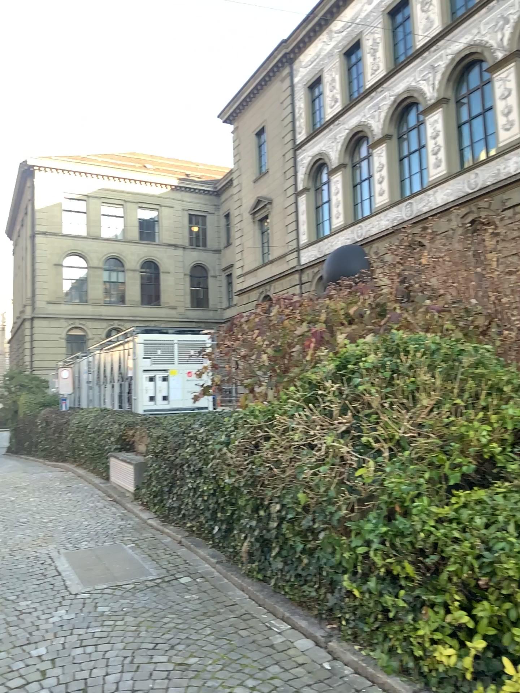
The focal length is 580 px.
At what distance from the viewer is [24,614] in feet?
14.0

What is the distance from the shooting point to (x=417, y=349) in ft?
13.5

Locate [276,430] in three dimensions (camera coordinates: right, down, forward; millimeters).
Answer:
(143, 751, 4727)

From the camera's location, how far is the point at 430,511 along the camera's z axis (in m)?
3.21

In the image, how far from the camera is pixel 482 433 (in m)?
3.36

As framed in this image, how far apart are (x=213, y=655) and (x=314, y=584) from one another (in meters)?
0.82

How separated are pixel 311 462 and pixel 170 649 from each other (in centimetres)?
153

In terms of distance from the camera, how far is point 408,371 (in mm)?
4000

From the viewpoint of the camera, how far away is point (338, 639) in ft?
11.8

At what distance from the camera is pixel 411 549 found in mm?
3195

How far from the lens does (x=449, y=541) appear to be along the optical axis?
302 centimetres

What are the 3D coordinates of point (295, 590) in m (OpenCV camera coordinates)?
(0.26, 1.82, 4.17)

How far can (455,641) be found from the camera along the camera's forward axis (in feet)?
9.45

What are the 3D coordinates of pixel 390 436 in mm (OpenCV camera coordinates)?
(869, 642, 3814)

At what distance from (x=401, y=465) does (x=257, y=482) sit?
174 cm
